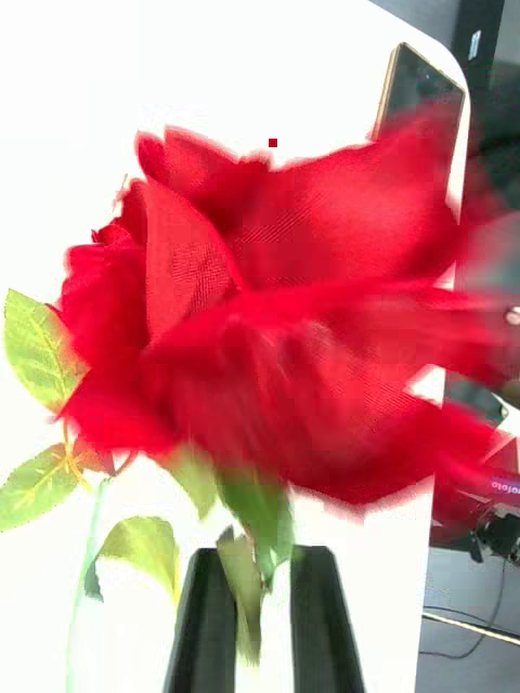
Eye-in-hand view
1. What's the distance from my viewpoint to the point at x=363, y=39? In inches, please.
About 13.1 inches from the camera.
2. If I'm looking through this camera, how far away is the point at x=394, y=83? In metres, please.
It's 0.338 metres away.
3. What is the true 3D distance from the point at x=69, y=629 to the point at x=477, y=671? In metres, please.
I get 1.952 metres.
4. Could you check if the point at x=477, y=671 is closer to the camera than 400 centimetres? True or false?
True
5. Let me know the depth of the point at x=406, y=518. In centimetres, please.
The point at x=406, y=518 sits about 36.6 centimetres away.
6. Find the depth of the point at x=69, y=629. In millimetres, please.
Around 242 millimetres.
